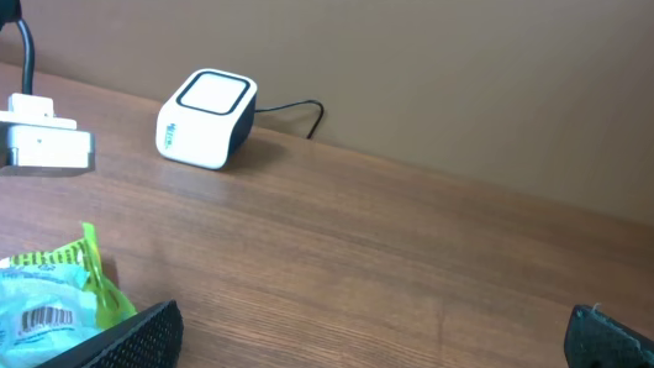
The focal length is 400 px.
what's the forward distance to the white barcode label located at column 45, row 317 from the fingertips along the gripper's axis
Use m. Tell me briefly. Close to 0.099m.
How far must I translate sideways so my jaws align with the white barcode label located at column 45, row 317, in m? Tell me briefly. That's 0.188m left.
